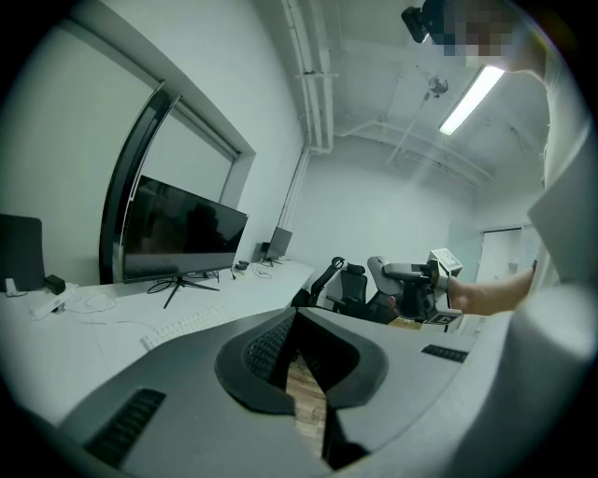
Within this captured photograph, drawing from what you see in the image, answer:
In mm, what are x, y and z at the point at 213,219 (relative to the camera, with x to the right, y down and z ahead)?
(-376, -91, 598)

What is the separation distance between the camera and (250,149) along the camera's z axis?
1033 millimetres

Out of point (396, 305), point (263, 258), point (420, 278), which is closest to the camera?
point (420, 278)

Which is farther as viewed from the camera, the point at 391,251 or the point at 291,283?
the point at 391,251

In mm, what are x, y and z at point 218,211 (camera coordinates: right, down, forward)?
(-358, -131, 606)

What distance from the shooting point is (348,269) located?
6.937ft

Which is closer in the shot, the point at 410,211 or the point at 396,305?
the point at 396,305

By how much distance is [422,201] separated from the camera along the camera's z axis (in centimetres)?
198.1

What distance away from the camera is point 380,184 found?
7.007 ft

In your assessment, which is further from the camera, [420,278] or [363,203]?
[363,203]

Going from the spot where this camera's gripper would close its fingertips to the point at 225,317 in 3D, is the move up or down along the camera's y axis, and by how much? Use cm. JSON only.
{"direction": "down", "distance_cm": 28.1}

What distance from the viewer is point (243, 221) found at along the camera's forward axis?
809 mm

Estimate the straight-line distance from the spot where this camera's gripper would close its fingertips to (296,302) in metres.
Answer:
1.770

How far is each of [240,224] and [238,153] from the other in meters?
0.769

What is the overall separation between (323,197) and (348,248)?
3.101 ft

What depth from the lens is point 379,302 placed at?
1372 mm

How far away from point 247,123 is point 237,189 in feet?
1.703

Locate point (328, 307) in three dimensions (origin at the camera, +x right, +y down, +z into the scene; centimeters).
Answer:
(55.7, 114.8, 221.2)

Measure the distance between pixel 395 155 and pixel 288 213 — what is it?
2.308 meters

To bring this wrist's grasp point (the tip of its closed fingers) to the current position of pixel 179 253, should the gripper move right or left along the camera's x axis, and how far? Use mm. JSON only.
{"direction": "left", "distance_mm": 475}

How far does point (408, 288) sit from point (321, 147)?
2.425 m

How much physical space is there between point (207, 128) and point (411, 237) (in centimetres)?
296.7

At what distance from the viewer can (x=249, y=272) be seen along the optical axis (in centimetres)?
117.1

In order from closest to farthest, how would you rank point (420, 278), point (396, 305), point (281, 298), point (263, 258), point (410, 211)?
point (420, 278) → point (396, 305) → point (281, 298) → point (263, 258) → point (410, 211)

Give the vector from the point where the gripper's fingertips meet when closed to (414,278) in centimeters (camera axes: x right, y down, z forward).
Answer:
(22.4, 2.3, 11.3)

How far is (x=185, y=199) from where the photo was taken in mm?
432

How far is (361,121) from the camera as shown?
1.919 meters
